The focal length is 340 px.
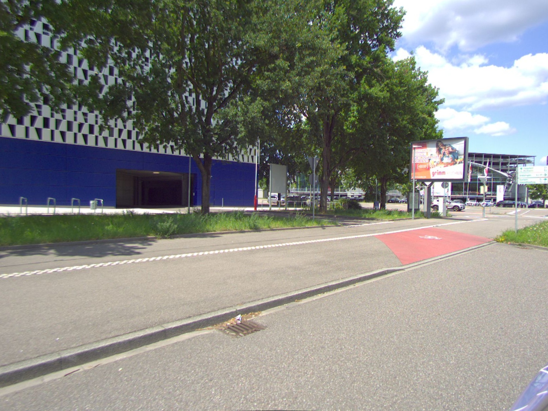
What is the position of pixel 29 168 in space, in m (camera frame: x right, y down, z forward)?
(-16.24, -2.39, 22.79)

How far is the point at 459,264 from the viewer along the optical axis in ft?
27.0

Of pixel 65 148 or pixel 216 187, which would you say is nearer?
pixel 65 148

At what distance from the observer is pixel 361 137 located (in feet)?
81.9

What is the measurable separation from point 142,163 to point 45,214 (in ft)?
37.9

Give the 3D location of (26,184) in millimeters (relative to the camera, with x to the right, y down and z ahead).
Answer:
(-16368, -1363, 22679)

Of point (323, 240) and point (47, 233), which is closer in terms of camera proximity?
point (47, 233)

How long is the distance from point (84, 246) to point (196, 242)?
8.94ft

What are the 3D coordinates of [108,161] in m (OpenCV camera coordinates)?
(-12.81, -3.27, 26.51)

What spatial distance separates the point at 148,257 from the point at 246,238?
3747 mm

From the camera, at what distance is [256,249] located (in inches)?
349

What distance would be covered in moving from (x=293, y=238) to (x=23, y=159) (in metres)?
20.8

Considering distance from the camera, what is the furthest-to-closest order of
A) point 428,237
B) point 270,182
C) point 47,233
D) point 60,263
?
point 270,182, point 428,237, point 47,233, point 60,263

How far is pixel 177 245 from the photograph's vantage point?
913 centimetres

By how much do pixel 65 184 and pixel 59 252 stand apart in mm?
19822

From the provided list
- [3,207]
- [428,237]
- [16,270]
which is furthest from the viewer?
[3,207]

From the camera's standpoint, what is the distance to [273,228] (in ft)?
43.8

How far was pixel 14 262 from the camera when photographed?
6.56 meters

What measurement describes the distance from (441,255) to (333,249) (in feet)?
9.95

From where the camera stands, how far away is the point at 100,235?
9254 mm

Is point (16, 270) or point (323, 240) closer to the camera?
point (16, 270)

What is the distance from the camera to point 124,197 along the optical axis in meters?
35.9

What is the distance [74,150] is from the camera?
2472 cm
